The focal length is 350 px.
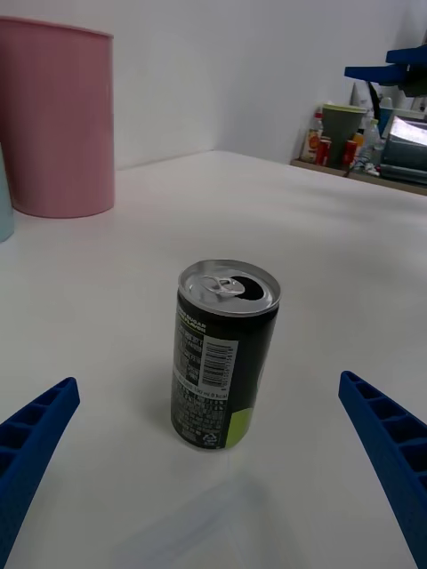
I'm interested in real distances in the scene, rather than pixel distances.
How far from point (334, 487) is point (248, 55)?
1093mm

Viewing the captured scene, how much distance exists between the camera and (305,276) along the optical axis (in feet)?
1.345

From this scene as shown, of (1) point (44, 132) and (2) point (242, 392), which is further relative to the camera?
(1) point (44, 132)

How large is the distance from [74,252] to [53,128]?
15.7 cm

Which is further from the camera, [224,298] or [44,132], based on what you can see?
[44,132]

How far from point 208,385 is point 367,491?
0.367 ft

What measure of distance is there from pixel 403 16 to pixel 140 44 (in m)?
2.727

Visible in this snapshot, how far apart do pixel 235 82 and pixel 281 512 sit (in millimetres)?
1045

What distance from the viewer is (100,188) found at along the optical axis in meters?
0.498

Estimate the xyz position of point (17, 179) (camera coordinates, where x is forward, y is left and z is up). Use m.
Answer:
(0.459, 0.258, 0.142)

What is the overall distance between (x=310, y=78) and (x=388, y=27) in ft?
4.340

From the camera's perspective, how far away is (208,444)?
205 millimetres

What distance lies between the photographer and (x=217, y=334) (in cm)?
16.3

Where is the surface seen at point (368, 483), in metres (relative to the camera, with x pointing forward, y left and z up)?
(0.200, -0.091, -0.114)

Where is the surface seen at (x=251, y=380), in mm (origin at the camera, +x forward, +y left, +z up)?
(186, -21, -50)

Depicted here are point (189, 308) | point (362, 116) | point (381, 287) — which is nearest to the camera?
point (189, 308)

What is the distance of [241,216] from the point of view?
0.565 m

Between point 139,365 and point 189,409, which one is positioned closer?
point 189,409

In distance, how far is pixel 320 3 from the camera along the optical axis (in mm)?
1250

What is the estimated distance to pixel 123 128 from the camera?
27.38 inches

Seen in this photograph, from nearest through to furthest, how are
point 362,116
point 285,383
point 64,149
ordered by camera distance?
point 285,383 < point 64,149 < point 362,116

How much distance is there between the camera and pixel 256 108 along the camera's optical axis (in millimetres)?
1127

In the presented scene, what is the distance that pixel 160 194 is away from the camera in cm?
61.9
